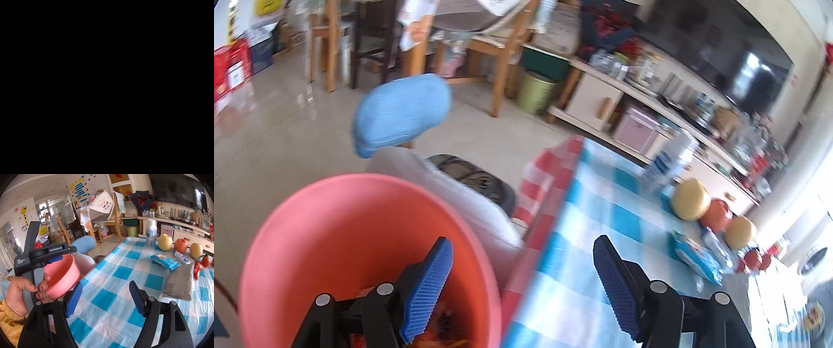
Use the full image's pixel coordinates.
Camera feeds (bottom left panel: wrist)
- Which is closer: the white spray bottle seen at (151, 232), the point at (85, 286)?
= point at (85, 286)
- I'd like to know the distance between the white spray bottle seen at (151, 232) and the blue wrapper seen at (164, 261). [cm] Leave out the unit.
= 17.6
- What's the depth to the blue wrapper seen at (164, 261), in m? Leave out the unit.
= 0.221
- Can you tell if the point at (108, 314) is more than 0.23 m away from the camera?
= no
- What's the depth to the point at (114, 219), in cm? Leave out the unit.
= 121.6
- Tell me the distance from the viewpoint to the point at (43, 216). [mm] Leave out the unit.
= 2582
